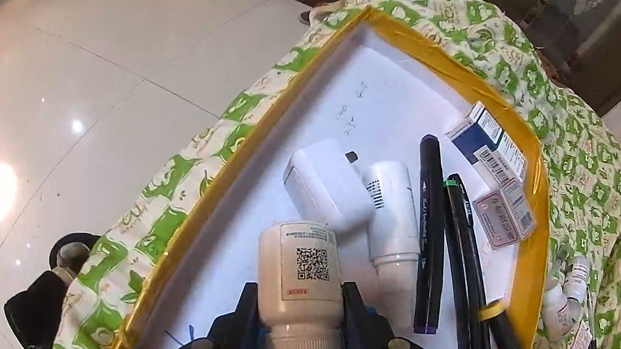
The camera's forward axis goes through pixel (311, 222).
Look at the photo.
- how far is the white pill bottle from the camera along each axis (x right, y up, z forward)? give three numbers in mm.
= (0, -19, 99)
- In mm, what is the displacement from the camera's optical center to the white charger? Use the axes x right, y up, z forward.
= (13, 14, 137)
